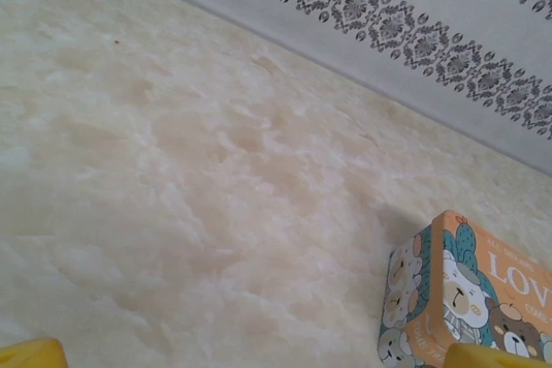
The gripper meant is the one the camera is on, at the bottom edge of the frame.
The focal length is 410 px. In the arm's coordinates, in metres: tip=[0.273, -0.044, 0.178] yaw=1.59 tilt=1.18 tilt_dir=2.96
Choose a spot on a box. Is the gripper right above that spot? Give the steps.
Box: pixel (490, 300)
Spot straight below the gripper: below the picture
Gap right in the picture ≈ 0.238 m
Gap up in the picture ≈ 0.108 m
Picture right, in the arm's axes = (cos(yaw), sin(yaw)) = (cos(1.59), sin(1.59)) = (-0.019, 1.000)
Picture up, in the arm's axes = (-sin(yaw), cos(yaw)) = (-1.000, -0.019)
Move = gap right × picture right + gap up × picture up = 0.238 × (-0.019, 1.000) + 0.108 × (-1.000, -0.019) = (-0.113, 0.236) m
Goal = tip + move = (0.273, -0.044) + (-0.113, 0.236) = (0.160, 0.192) m
Distance to move = √((-0.113)² + 0.236²) = 0.262 m
Lined up (within 0.02 m)? 0.262 ≥ 0.02, so no
